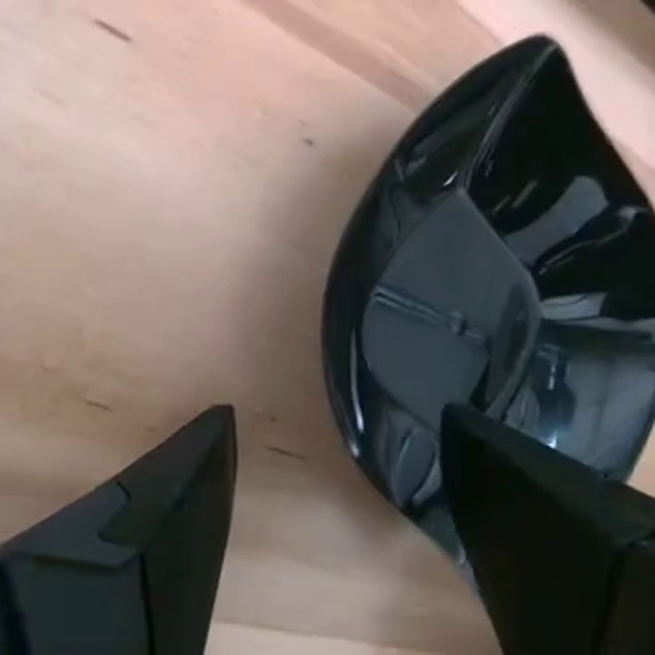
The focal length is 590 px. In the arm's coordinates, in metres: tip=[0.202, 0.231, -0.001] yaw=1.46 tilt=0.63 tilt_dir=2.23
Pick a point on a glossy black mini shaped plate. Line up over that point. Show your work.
Glossy black mini shaped plate: pixel (499, 293)
Spot straight below the gripper: (343, 435)
Offset right in the picture ≈ 0.038 m
Offset up in the picture ≈ 0.028 m
Picture right, in the arm's axes = (cos(yaw), sin(yaw)) = (cos(1.46), sin(1.46)) = (0.111, 0.994)
Picture up, in the arm's axes = (-sin(yaw), cos(yaw)) = (-0.994, 0.111)
Move = offset right × picture right + offset up × picture up = 0.038 × (0.111, 0.994) + 0.028 × (-0.994, 0.111) = (-0.024, 0.041) m
New position = tip + move = (0.202, 0.231) + (-0.024, 0.041) = (0.178, 0.272) m
Distance to move = √((-0.024)² + 0.041²) = 0.048 m
Lined up before moving (within 0.02 m)? 0.048 ≥ 0.02, so no
